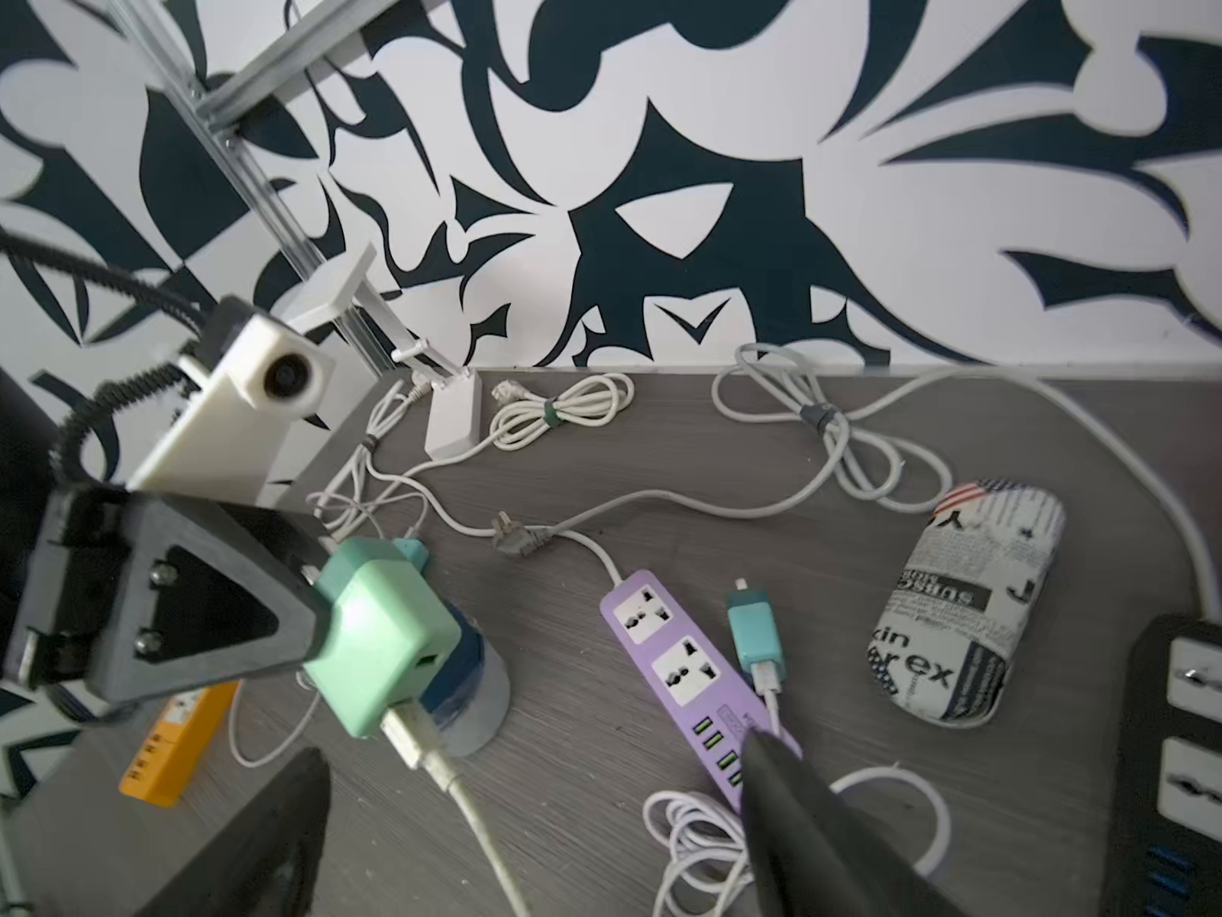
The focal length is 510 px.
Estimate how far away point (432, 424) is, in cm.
68.7
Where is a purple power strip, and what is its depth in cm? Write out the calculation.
Location: (702, 689)
Opposite edges: (665, 706), (728, 661)
Apparent size = sqrt((728 - 665)^2 + (706 - 661)^2) = 77 px
Real size: about 4.8 cm
Depth = focal length * real size / apparent size = 510 * 4.8 / 77 = 31.8 cm
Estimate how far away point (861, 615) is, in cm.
34.4
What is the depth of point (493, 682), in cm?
37.5
